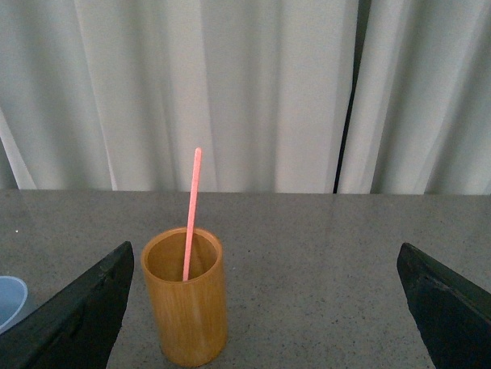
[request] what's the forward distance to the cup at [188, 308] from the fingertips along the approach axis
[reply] 12.2 cm or so.
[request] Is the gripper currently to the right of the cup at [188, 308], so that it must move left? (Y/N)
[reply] Y
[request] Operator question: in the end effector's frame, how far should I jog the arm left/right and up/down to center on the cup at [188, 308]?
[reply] Go 5.0 cm left and 18.5 cm down.
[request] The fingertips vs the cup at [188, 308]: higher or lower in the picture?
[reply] In the picture, the fingertips appear higher than the cup at [188, 308].
